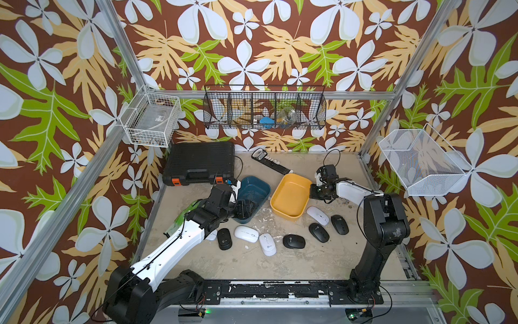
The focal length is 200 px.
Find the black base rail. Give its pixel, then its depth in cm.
(337, 292), 75.2 cm
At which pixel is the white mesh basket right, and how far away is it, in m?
(420, 159), 0.821 m
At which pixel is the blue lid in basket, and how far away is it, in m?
(268, 122), 0.954 m
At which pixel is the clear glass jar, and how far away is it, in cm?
(286, 118), 89.1 cm
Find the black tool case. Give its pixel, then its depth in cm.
(191, 162), 108.9 cm
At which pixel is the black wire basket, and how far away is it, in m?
(244, 107), 0.988 m
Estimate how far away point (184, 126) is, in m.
1.119
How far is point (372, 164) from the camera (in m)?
1.187
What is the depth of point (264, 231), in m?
0.914
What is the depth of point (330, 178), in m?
0.809
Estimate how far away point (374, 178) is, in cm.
116.0
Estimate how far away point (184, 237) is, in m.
0.509
